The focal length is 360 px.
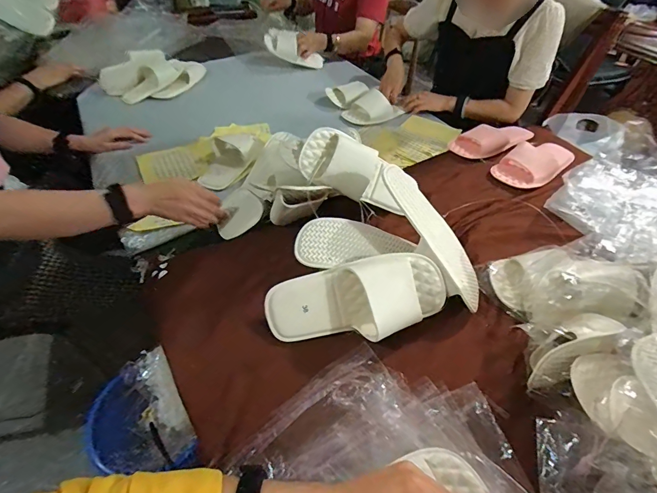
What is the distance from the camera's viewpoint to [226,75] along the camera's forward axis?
1.364 meters

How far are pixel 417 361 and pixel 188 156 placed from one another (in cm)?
75.1

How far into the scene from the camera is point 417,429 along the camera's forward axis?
0.420m

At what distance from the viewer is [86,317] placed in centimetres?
87.8

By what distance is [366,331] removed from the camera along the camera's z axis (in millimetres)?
505

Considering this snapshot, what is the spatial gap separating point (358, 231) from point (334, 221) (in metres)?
0.040

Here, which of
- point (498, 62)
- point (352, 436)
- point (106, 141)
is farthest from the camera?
point (498, 62)

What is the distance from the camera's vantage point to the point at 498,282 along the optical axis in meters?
0.577

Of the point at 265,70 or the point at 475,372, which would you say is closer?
the point at 475,372

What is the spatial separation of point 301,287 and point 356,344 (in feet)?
0.353

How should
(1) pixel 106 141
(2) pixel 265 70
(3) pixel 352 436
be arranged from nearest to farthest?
1. (3) pixel 352 436
2. (1) pixel 106 141
3. (2) pixel 265 70

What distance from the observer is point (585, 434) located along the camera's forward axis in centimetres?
38.4

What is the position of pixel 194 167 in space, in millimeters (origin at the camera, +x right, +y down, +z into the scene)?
(-330, -195, 897)

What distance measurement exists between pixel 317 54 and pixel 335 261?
1124mm

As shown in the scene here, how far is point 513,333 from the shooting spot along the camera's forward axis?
0.529 metres

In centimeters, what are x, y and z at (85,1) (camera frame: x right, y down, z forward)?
(-86.5, -87.3, 129.7)

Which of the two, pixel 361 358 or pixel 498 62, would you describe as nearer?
pixel 361 358

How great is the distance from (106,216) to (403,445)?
58.6 centimetres

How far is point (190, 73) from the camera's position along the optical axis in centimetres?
119.8

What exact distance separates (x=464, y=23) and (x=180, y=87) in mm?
898

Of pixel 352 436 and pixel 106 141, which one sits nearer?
pixel 352 436

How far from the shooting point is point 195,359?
46.2cm

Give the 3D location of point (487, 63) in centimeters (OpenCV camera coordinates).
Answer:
(47.8, -54.7, 109.1)
